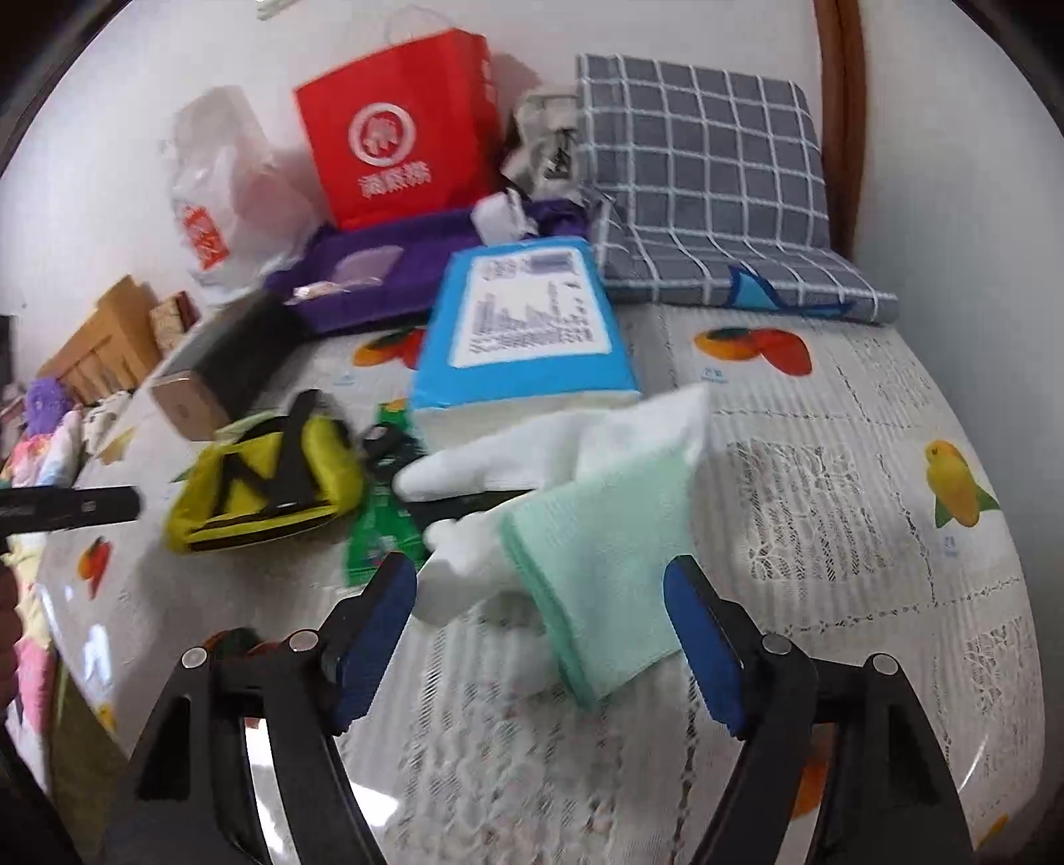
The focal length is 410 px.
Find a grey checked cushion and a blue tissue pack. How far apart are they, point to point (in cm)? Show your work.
Grey checked cushion: at (704, 173), depth ≈ 31.1 cm
Blue tissue pack: at (525, 327), depth ≈ 17.1 cm
Gap across the image ≈ 27.7 cm
Depth gap = 31.1 - 17.1 = 14.0 cm
Straight-line distance = √(gap across the image² + depth gap²) = √(27.7² + 14.0²) = 31.0 cm
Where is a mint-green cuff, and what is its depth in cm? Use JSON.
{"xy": [586, 532], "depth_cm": 11.8}
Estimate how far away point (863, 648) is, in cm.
11.0
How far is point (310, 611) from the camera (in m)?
0.153
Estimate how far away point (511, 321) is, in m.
0.176
